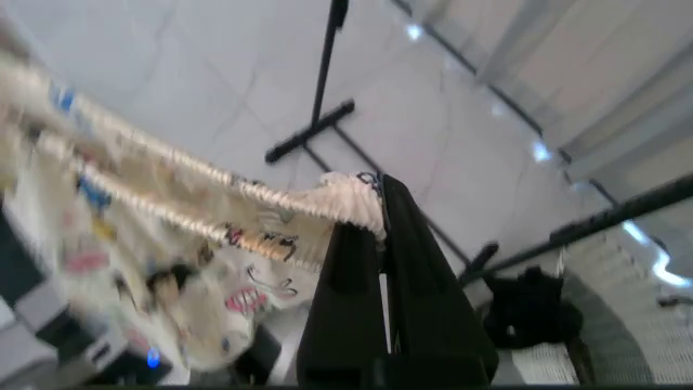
What distance separates the surface at (639, 157) from the camera in feet?
3.9 feet
Could you estimate how far the surface at (508, 17) is from the camera in feet?
4.3 feet
What is the depth value of the surface at (442, 101) in feet?
4.8 feet
